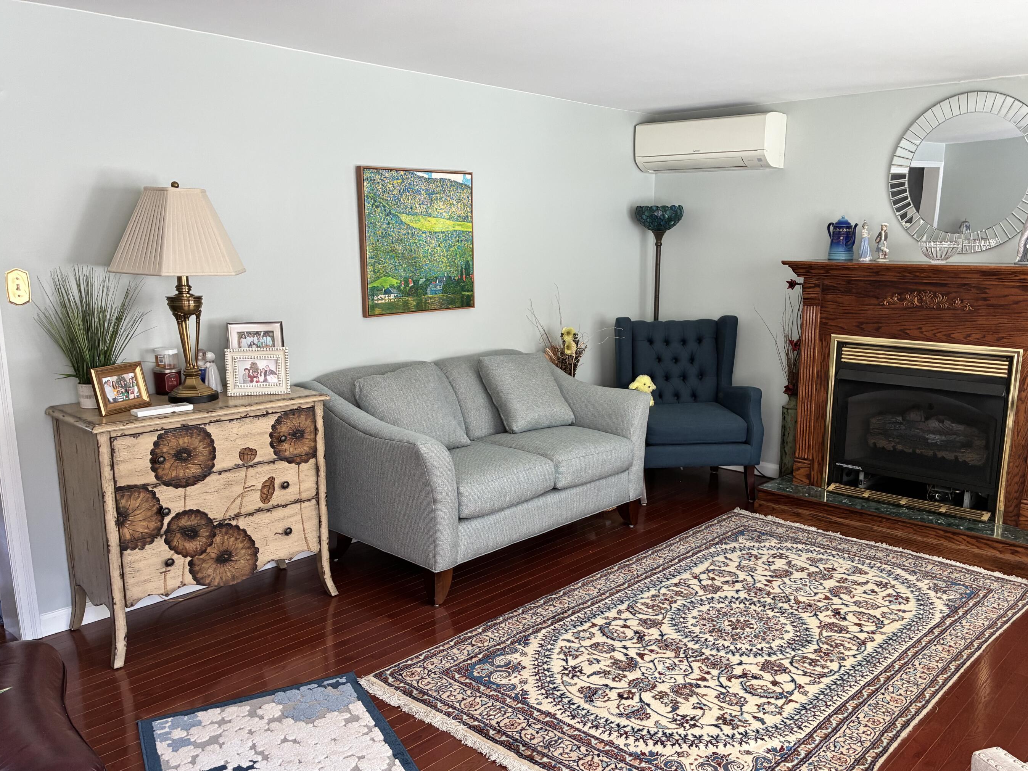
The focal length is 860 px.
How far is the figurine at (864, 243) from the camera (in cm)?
452.1
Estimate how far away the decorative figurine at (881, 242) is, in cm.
465.6
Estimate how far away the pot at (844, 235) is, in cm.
459.2
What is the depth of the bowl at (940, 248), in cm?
444.1
